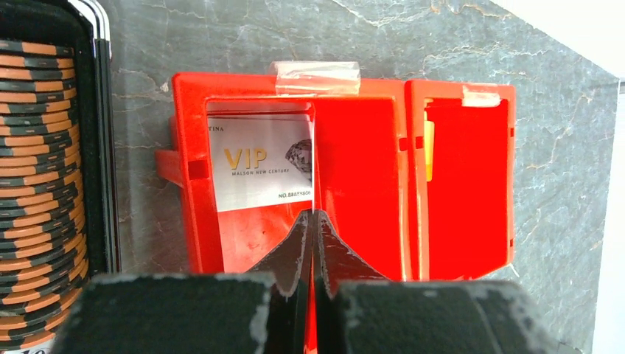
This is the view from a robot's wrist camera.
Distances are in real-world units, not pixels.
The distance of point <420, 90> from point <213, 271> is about 14.1 cm.
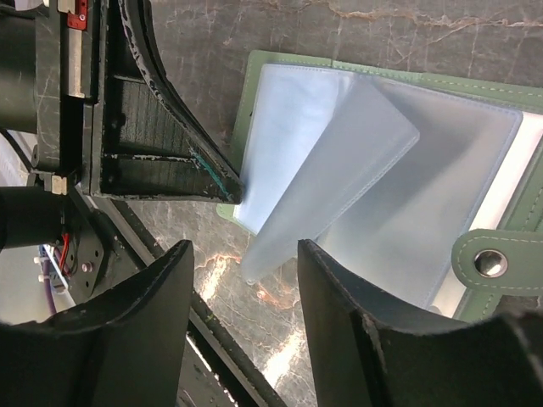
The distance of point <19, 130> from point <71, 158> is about 3.2 cm.
